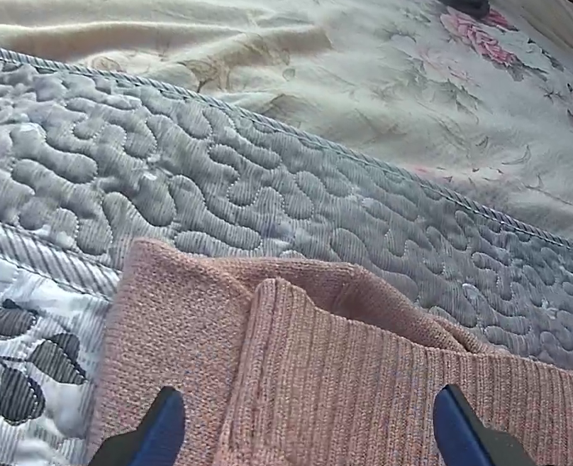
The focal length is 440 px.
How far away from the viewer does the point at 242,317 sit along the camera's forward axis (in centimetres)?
17.9

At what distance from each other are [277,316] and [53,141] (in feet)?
0.530

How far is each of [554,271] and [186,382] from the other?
32.6cm

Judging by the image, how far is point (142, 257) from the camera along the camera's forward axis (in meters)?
0.174

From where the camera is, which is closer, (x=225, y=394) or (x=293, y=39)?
(x=225, y=394)

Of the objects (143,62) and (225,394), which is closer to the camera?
(225,394)

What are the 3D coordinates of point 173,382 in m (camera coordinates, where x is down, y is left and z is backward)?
(0.055, 0.043, -0.151)

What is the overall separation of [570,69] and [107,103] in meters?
0.899

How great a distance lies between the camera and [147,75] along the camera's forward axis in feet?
0.953

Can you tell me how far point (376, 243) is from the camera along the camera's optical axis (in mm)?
270

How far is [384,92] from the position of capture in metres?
0.408

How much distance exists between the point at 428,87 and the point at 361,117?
0.524 ft

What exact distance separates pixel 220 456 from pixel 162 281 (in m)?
0.073

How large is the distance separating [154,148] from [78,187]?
0.176 ft

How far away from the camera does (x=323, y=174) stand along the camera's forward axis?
0.951 feet

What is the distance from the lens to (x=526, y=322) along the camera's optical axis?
28.1 cm

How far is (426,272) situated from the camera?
0.907 ft

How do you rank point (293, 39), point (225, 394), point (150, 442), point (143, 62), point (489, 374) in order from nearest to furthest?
point (150, 442) → point (225, 394) → point (489, 374) → point (143, 62) → point (293, 39)

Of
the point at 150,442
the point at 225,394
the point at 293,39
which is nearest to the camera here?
the point at 150,442

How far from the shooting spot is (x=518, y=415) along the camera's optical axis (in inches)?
6.88

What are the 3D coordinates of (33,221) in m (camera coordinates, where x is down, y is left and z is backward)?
(-0.008, 0.125, -0.190)

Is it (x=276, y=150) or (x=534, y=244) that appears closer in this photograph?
(x=276, y=150)

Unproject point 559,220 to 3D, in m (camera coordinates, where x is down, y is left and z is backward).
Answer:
(-0.018, -0.265, -0.366)
